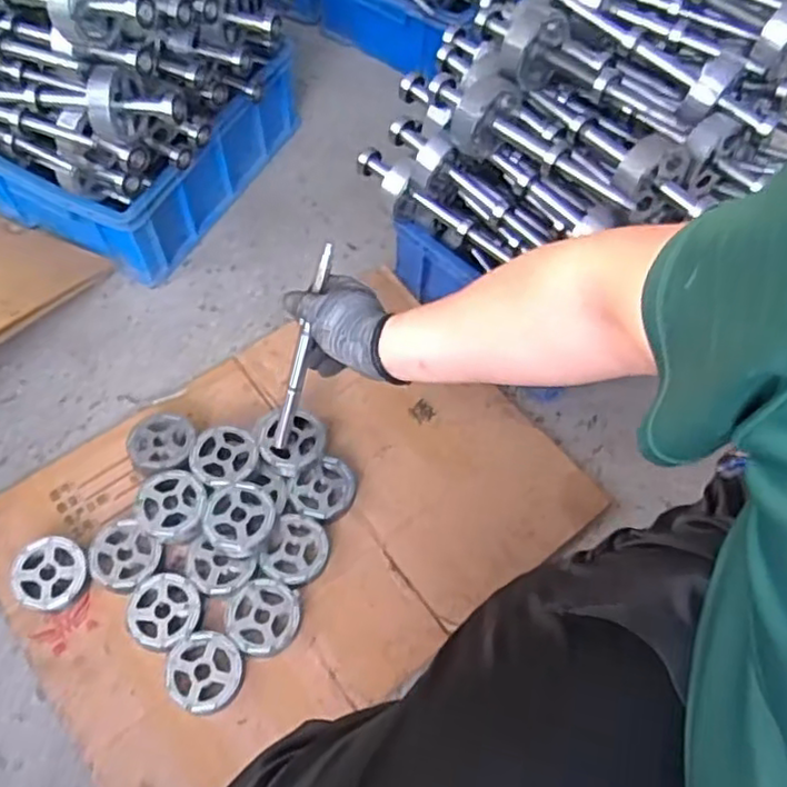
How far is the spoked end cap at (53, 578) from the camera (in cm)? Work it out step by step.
Opposite edges: (10, 573), (88, 573)
Real size ≈ 8.5 cm
Apparent size = 88 − 10 = 78 px
Focal length ≈ 720 px
Depth = focal length × real size ÷ apparent size = 720 × 8.5 ÷ 78 = 78.5 cm
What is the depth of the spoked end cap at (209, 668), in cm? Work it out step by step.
Opposite edges: (203, 630), (203, 715)
Real size ≈ 8.8 cm
Apparent size = 715 − 630 = 85 px
Depth = focal length × real size ÷ apparent size = 720 × 8.8 ÷ 85 = 74.5 cm
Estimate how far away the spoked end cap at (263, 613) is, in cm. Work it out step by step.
Opposite edges: (262, 577), (262, 657)
Real size ≈ 8.7 cm
Apparent size = 657 − 577 = 80 px
Depth = focal length × real size ÷ apparent size = 720 × 8.7 ÷ 80 = 78.3 cm
